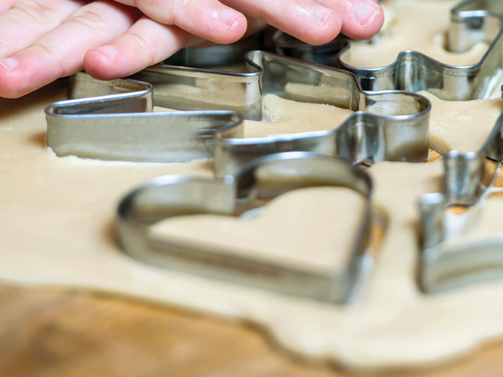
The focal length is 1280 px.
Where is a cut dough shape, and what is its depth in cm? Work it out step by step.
Position in the image: (279, 229)
Edge pixels: (152, 233), (358, 225)
Size in pixels = sqrt((358 - 152)**2 + (233 - 225)**2) = 206 px
Physical size ~ 4.2 cm
Depth = focal length * physical size / size in pixels = 1280 * 4.2 / 206 = 26.1 cm
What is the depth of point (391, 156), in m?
0.29
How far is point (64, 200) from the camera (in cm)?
28.1
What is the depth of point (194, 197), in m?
0.27
